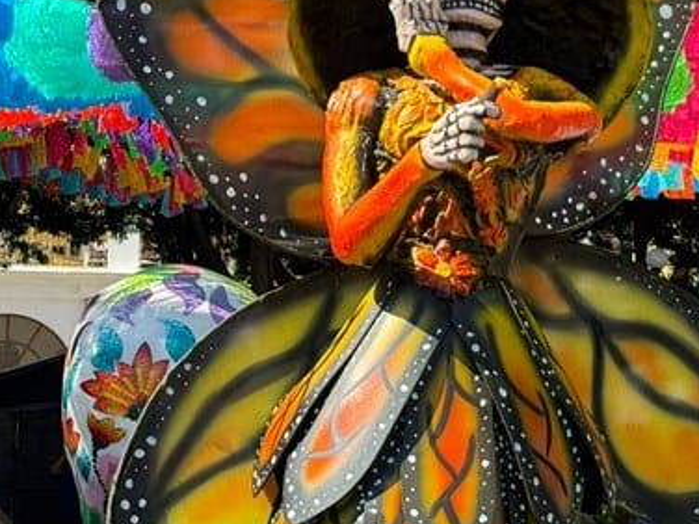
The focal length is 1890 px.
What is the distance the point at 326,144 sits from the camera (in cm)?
408

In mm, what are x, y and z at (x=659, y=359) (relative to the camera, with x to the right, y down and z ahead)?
(714, 225, 4356)

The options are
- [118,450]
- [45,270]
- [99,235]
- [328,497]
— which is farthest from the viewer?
[45,270]

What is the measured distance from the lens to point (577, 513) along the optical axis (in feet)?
13.1

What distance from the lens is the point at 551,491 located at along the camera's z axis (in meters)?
3.90

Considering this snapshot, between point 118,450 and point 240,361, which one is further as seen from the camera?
point 118,450

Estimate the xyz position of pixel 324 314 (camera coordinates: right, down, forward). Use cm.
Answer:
(-6, 12, 434)

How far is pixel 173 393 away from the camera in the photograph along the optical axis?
4302 millimetres

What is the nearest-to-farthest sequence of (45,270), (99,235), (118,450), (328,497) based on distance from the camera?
(328,497) < (118,450) < (99,235) < (45,270)

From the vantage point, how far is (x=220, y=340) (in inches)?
171

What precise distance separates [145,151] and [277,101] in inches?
280

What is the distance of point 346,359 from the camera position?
3950 millimetres

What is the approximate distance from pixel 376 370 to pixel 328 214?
0.36 m

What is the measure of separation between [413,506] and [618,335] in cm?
85

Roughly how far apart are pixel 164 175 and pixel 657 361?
8059 millimetres

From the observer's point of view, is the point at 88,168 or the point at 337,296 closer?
the point at 337,296

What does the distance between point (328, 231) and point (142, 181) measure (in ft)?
26.9

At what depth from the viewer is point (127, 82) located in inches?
414

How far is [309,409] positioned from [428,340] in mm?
296

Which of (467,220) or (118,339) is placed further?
(118,339)

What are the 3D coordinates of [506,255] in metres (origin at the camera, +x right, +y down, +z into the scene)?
(0.34, -0.01, 4.05)

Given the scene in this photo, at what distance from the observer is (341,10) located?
4.20 metres

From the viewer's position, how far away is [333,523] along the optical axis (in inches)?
152
